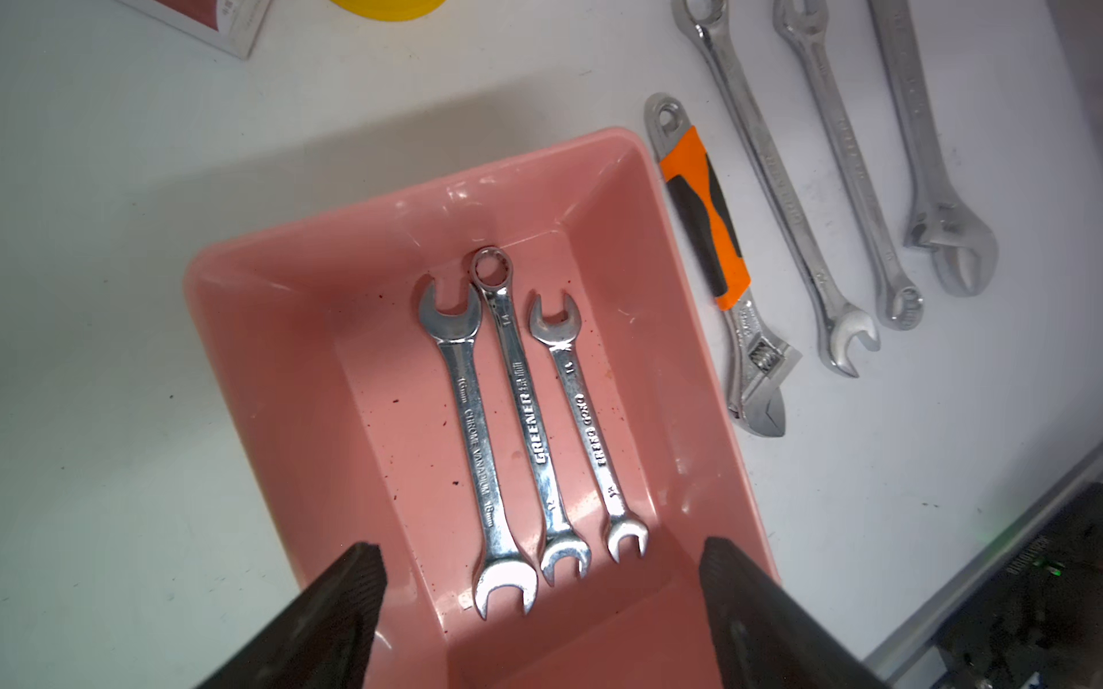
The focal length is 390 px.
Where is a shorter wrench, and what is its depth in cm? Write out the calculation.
Pixel: (557, 336)
Edge pixels: (555, 324), (630, 535)
Size in pixels = √((630 - 555)² + (535 - 324)²) = 224 px
Actual size ≈ 12.1 cm
Depth = focal length · actual size / size in pixels = 390 · 12.1 / 224 = 21.1 cm
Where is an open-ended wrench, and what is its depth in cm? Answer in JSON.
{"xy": [844, 321], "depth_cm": 26.2}
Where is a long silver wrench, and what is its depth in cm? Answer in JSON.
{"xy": [948, 231], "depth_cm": 27.9}
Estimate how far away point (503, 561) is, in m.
0.207
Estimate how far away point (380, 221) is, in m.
0.134
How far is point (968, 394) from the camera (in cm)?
29.3
